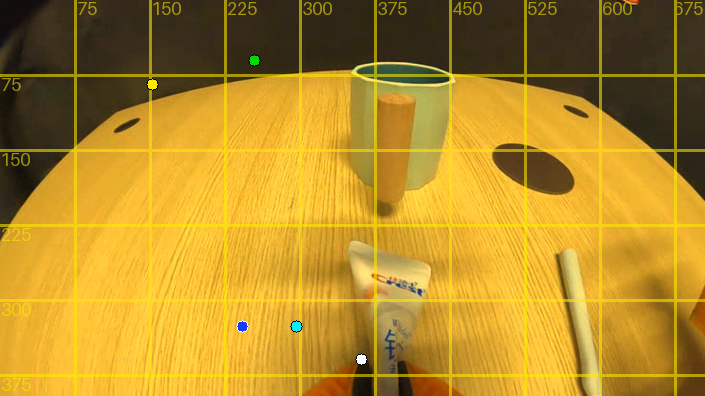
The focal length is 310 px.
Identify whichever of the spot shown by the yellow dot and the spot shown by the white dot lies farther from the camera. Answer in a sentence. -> Of the spot shown by the yellow dot and the spot shown by the white dot, the more distant from the viewpoint is the spot shown by the yellow dot.
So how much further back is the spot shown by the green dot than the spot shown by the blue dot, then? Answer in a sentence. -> Along the optical axis, the spot shown by the green dot is offset behind the spot shown by the blue dot by 25.5 cm.
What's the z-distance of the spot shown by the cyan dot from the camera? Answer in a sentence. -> Looking through the camera, the spot shown by the cyan dot is about 15.3 cm away.
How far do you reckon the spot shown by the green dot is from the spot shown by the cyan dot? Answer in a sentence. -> The direct distance between the spot shown by the green dot and the spot shown by the cyan dot works out to 42.9 cm.
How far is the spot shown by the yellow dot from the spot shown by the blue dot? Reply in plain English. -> Straight-line distance, the spot shown by the yellow dot to the spot shown by the blue dot: 50.1 cm.
